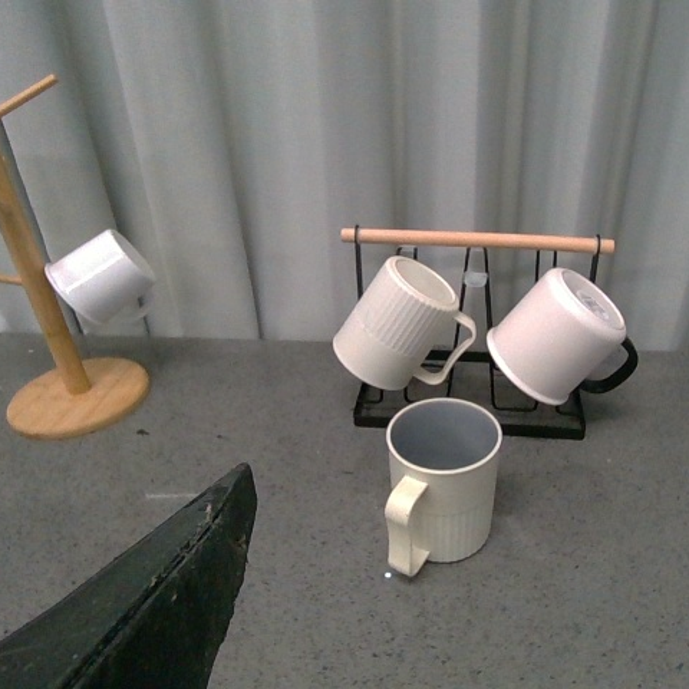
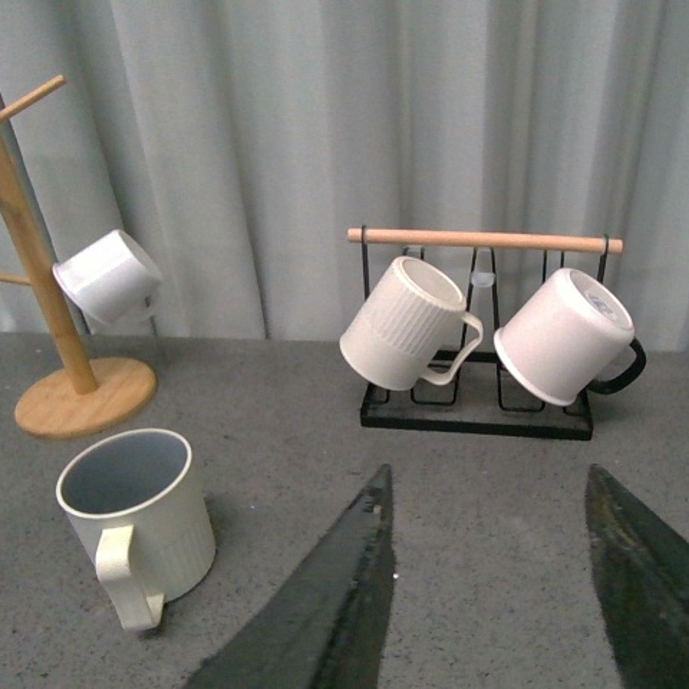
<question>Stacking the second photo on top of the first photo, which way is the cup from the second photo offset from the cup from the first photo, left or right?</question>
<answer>Left.</answer>
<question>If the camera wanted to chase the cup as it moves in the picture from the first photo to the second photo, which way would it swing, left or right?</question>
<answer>Left.</answer>
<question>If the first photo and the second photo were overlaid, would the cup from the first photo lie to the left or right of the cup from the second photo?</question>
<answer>Right.</answer>
